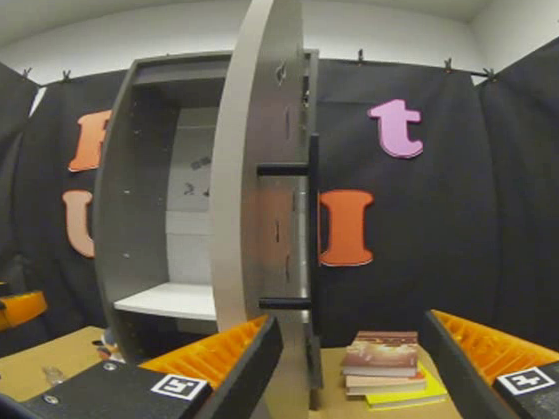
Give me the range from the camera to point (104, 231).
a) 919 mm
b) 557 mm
b)
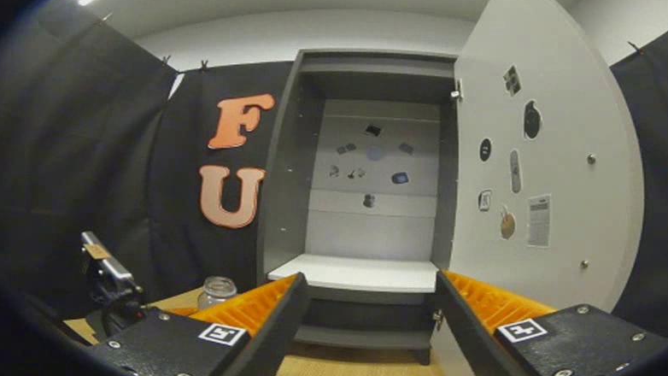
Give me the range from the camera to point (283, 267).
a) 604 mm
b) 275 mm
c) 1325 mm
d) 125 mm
a)
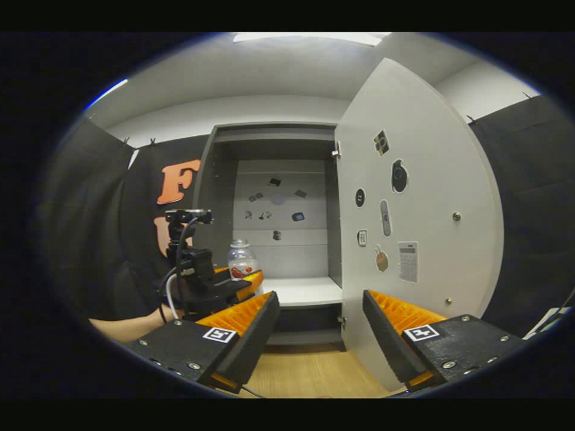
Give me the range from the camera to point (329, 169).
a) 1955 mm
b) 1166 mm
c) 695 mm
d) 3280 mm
c)
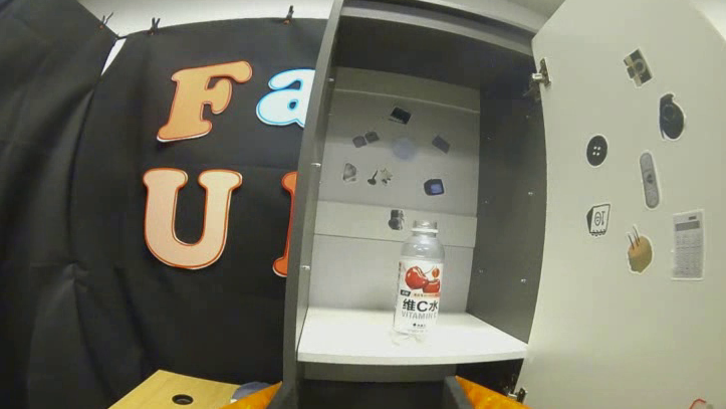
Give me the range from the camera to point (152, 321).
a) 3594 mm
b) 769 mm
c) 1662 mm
b)
